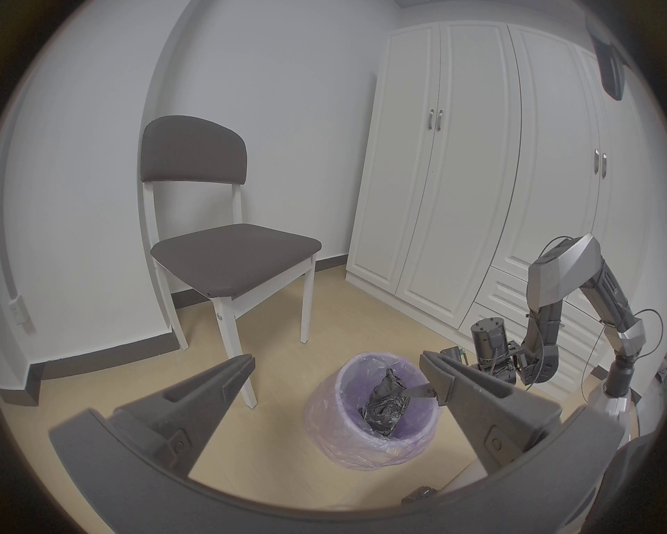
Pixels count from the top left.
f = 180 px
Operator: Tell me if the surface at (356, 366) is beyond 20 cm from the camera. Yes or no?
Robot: Yes
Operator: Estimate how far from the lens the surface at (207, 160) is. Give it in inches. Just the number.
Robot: 17.5
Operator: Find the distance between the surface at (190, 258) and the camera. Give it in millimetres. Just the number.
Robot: 317
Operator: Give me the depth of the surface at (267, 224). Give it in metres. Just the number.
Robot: 0.945
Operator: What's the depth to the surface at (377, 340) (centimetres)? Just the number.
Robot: 78.9
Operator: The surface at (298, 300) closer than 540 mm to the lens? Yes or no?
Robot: No
